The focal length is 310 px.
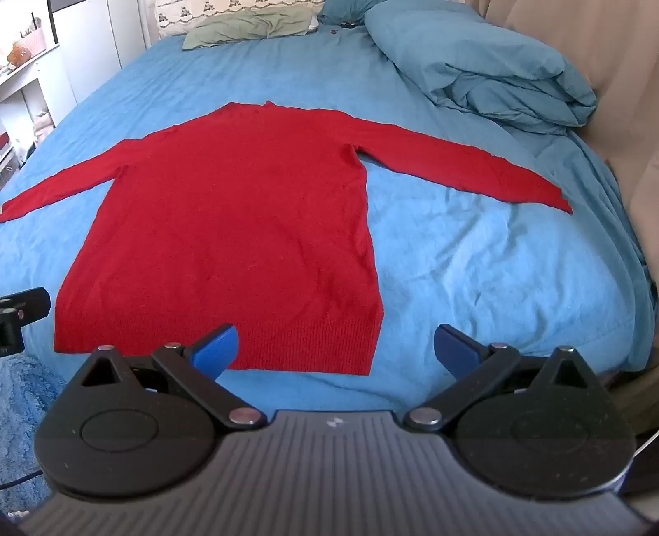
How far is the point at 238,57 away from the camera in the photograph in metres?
1.03

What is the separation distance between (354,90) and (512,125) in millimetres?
443

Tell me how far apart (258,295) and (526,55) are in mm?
842

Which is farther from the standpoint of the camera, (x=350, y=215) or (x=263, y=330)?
(x=350, y=215)

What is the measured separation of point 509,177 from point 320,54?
36.71 inches

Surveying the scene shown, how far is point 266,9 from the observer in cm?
122.6

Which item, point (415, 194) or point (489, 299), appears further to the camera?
point (415, 194)

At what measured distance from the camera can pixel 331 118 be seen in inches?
24.74

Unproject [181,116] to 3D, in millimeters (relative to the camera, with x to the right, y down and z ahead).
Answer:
(-414, -403, 681)

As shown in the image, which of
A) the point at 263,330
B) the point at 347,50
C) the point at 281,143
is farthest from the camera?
the point at 347,50

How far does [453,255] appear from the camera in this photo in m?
0.41

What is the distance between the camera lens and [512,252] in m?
0.41

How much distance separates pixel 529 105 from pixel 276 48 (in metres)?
1.06

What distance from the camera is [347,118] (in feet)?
2.07

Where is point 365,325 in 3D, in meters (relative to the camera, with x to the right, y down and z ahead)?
(0.033, 0.065, 0.323)

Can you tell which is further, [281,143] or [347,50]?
[347,50]

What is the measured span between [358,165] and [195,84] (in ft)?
2.50

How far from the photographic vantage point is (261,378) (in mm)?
296

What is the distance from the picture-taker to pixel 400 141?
571 millimetres

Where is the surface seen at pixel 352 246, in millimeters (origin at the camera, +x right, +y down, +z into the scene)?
(24, -25, 408)

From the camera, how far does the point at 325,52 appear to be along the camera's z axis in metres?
1.02

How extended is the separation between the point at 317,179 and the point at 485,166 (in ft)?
1.06

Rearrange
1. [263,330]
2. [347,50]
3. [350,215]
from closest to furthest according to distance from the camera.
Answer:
[263,330]
[350,215]
[347,50]
